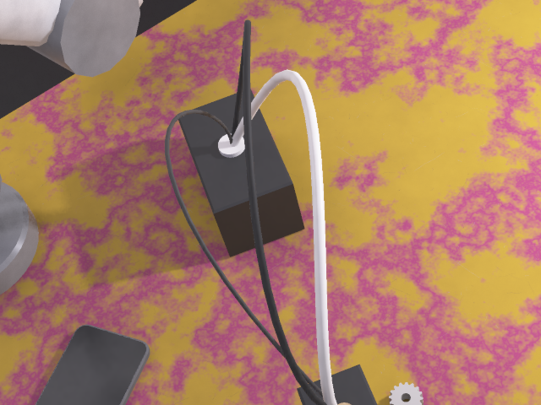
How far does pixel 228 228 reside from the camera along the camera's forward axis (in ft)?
2.956

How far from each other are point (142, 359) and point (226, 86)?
0.331 meters

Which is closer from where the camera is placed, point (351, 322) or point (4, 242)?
point (351, 322)

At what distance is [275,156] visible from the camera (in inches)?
35.42

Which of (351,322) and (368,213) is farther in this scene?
(368,213)

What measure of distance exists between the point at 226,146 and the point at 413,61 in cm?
25.4

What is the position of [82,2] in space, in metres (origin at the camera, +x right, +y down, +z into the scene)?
(-0.178, -0.189, 0.929)

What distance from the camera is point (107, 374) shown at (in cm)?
88.0

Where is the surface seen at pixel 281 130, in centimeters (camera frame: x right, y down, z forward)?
(1.2, -7.5, 101.8)

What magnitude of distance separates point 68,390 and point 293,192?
269 millimetres

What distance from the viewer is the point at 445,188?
0.943 metres

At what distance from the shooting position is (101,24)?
962 millimetres

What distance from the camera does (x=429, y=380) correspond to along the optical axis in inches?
32.82

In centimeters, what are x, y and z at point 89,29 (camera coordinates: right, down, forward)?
(-17.6, -16.8, 95.2)

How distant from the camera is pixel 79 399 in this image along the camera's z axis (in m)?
0.871

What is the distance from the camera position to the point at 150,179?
1011mm

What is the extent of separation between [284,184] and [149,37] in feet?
1.119

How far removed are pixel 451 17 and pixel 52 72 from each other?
159.3 cm

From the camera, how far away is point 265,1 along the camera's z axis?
1133 mm

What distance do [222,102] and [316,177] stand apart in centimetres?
30.2
